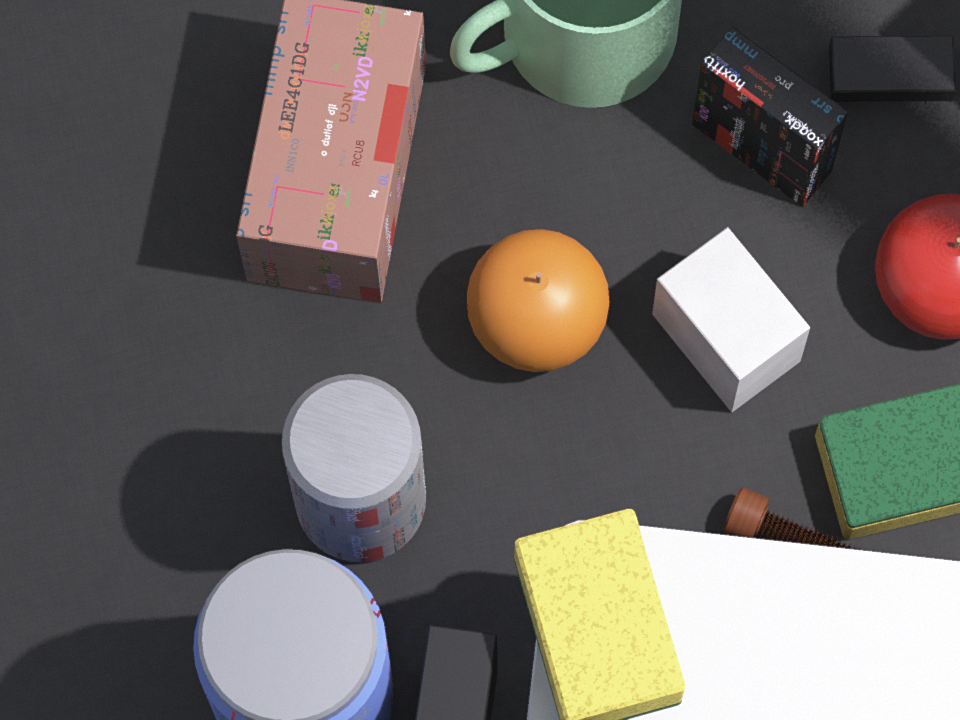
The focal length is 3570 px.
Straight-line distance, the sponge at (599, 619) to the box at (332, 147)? The sponge at (599, 619) and the box at (332, 147) are 0.29m apart.
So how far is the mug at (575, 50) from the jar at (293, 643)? From the mug at (575, 50) to the jar at (293, 643) it is 0.35m.
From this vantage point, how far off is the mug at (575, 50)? Measured from the camera, the mug at (575, 50) is 1.79m away.
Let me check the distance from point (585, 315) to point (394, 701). The estimated distance from point (394, 701) to point (585, 315) is 0.21m.
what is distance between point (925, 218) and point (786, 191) The segment joining point (925, 218) and point (786, 191) has a length of 0.09m.
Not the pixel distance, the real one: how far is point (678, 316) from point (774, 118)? Going straight from point (678, 316) to point (774, 118) covers 0.11m.
